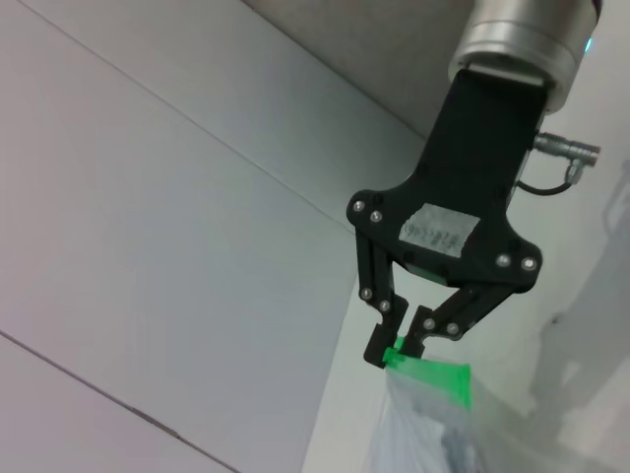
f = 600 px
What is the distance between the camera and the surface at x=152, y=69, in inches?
The range from the camera to the surface at x=152, y=69 is 28.9 in.

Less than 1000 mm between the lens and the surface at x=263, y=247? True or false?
true

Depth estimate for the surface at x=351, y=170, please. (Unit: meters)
From the viewpoint of this photo, the surface at x=351, y=170 is 0.898 m away.

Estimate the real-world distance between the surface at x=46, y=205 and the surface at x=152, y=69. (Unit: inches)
The distance of the surface at x=46, y=205 from the surface at x=152, y=69 is about 9.8 in.

